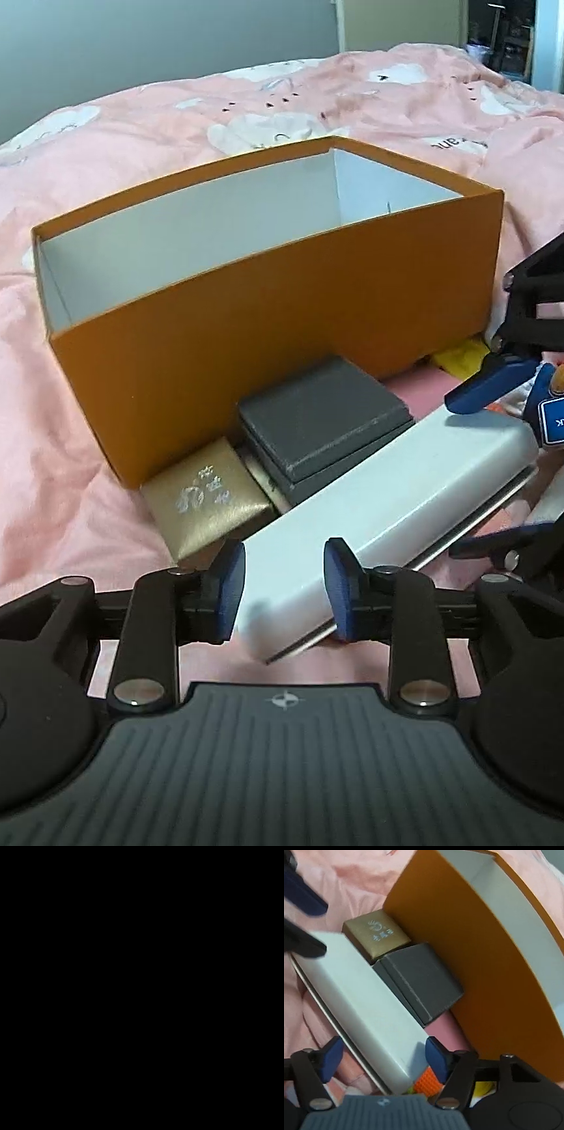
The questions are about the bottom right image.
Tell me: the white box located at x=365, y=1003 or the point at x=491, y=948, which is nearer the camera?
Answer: That would be the white box located at x=365, y=1003.
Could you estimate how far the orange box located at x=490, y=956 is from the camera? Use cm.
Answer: Depth: 20.7 cm.
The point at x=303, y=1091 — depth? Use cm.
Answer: 5.7 cm from the camera.
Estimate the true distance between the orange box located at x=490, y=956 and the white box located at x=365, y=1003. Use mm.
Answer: It's about 128 mm.
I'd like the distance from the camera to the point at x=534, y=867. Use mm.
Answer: 441 mm from the camera.
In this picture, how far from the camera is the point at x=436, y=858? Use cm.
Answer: 19.7 cm, roughly.
